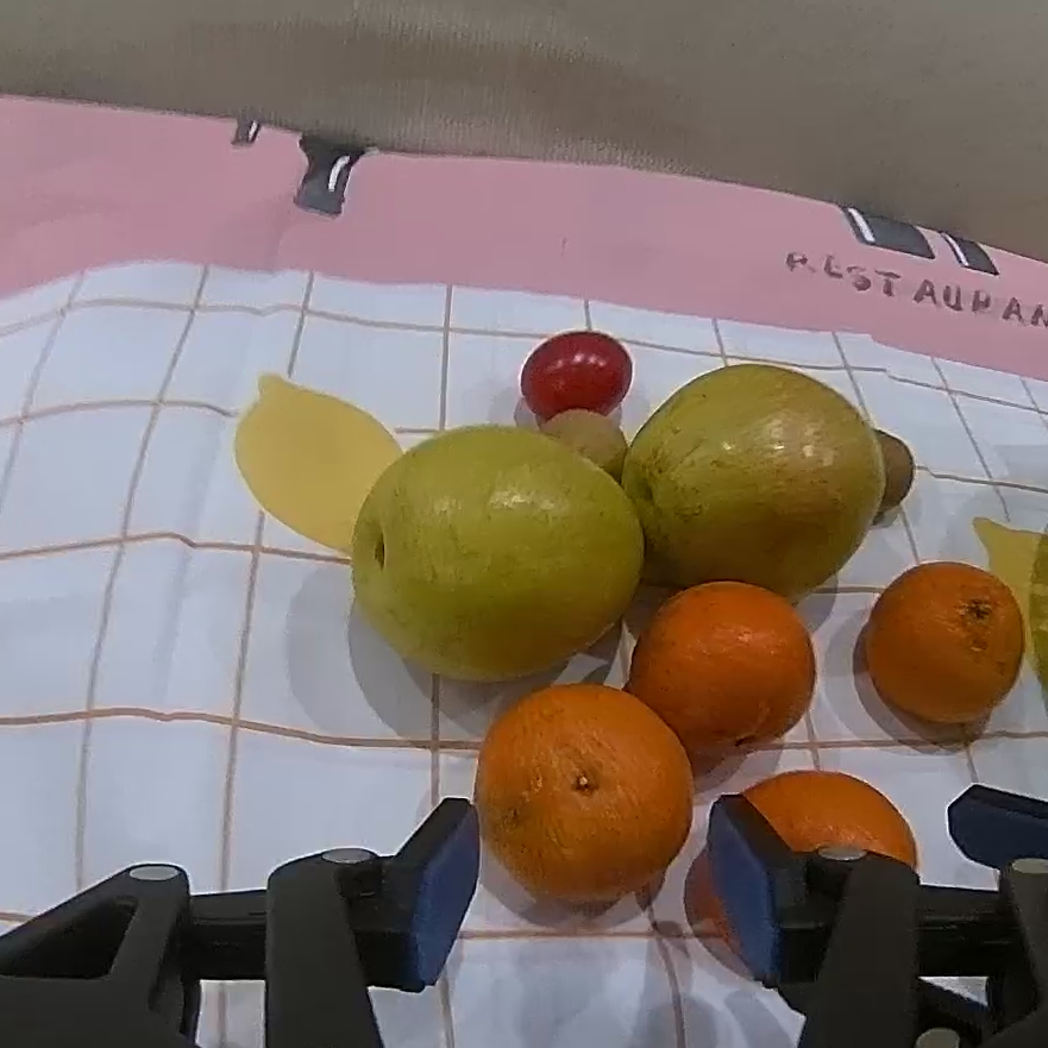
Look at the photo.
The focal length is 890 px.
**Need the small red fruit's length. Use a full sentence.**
The physical length of the small red fruit comes to roughly 0.033 meters.

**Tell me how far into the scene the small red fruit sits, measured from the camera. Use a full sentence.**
Along the camera's viewing axis, the small red fruit is 0.253 meters out.

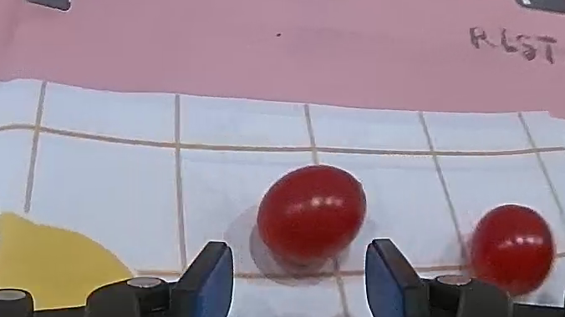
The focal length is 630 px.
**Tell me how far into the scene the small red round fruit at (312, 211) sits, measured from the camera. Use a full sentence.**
Along the camera's viewing axis, the small red round fruit at (312, 211) is 0.181 meters out.

